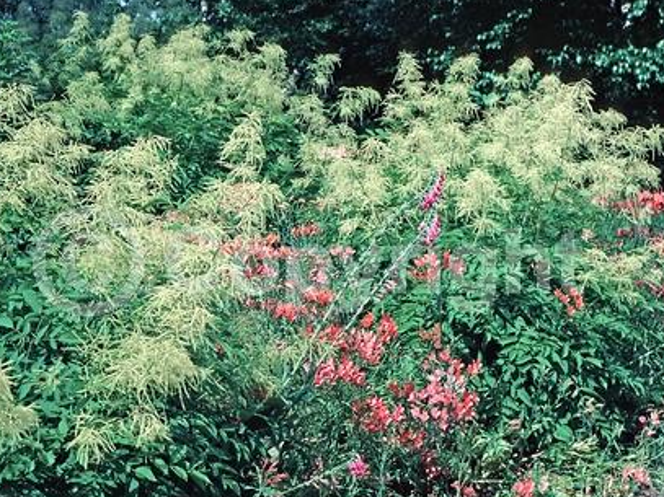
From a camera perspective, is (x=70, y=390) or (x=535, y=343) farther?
(x=535, y=343)

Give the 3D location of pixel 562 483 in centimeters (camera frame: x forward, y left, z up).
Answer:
(427, -90, -92)

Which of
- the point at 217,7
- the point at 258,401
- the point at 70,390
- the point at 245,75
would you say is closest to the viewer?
the point at 70,390

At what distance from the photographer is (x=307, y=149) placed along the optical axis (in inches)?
221

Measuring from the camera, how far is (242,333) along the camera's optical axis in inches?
138

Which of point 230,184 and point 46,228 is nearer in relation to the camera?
point 46,228

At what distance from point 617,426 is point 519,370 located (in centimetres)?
64

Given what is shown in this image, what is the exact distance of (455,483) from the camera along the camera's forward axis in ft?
13.2

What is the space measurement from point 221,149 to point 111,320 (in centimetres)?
268

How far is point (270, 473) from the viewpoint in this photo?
3368mm

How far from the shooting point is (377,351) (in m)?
4.01

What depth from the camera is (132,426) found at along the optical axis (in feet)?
8.95

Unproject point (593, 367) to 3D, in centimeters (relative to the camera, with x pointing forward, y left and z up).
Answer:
(454, -108, -49)

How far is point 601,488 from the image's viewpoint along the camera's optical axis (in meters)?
4.34

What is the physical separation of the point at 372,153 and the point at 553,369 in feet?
5.30

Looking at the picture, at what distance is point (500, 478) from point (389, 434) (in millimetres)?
677

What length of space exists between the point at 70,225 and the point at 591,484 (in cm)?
233

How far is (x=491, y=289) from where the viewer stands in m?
4.33

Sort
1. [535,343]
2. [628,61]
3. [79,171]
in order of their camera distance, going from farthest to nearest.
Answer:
[628,61] > [79,171] > [535,343]

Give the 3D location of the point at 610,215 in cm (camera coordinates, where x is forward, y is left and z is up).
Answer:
(528, -134, 16)

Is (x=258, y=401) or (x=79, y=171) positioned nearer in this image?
(x=258, y=401)

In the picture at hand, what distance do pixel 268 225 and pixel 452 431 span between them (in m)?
1.70

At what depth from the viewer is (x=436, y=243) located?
15.2ft
